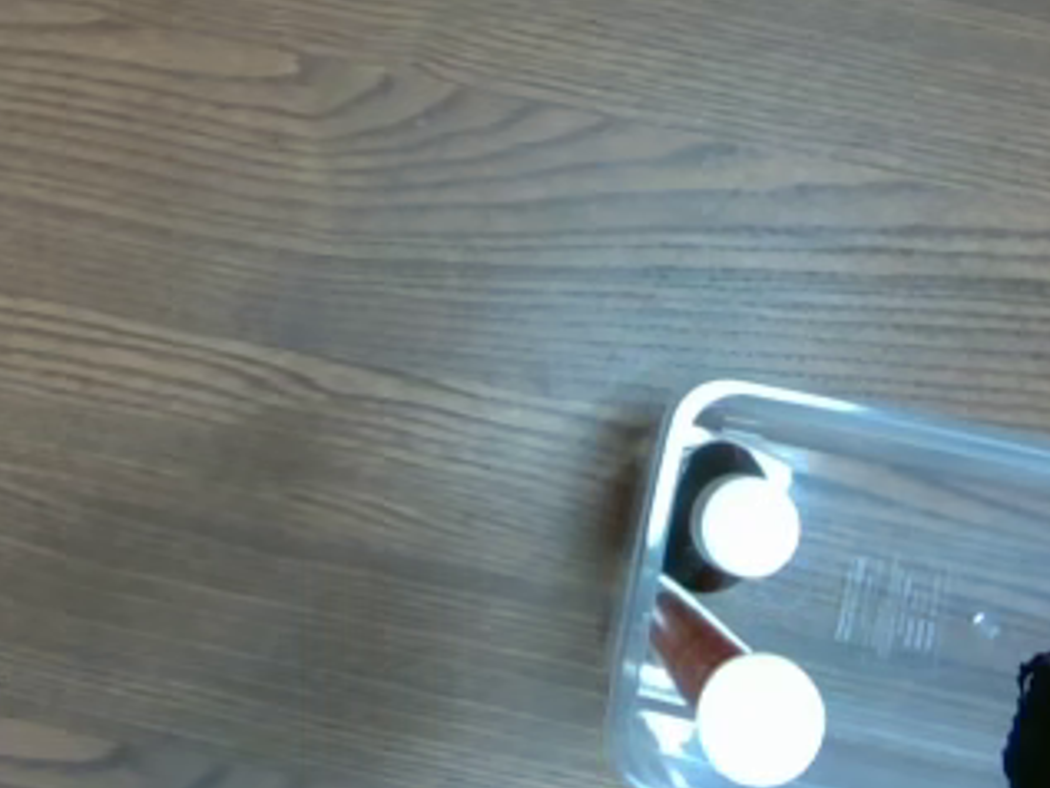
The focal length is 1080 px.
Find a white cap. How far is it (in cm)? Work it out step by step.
Location: (760, 706)
Opposite edges: (760, 653), (760, 786)
Apparent size = 786 - 653 = 133 px
Physical size ≈ 3.5 cm
Depth = focal length · physical size / apparent size = 1080 · 3.5 / 133 = 28.4 cm
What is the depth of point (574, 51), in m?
0.454
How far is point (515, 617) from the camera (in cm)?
42.4
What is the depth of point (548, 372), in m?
0.436
